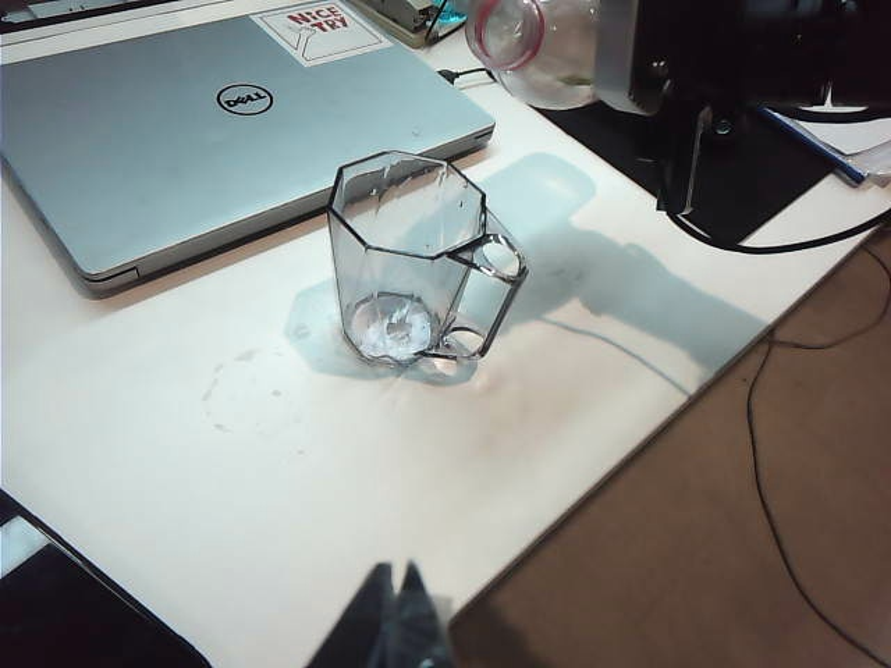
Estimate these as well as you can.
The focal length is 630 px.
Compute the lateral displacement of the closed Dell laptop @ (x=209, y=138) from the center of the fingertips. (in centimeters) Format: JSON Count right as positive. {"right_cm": -16.7}
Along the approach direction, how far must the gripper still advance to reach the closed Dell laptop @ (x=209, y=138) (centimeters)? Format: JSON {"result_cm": 38.7}
